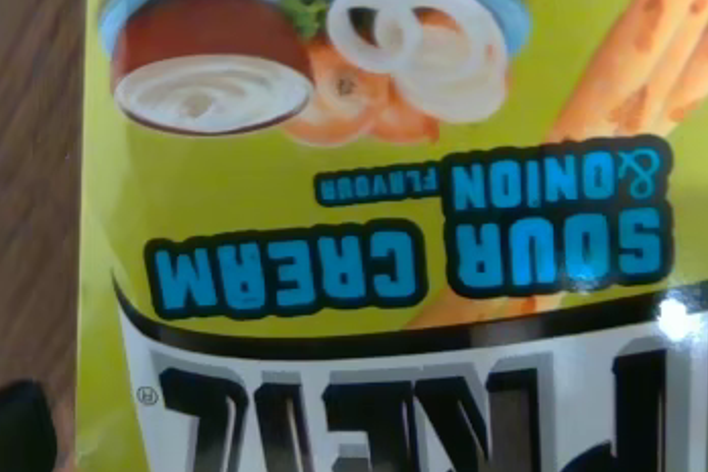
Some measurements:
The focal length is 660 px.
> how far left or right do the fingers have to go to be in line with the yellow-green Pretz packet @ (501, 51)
right: 0.5 in
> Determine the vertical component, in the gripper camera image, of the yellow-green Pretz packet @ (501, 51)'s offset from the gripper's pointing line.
up: 2.2 in
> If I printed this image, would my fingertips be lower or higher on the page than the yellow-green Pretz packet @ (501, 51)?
lower
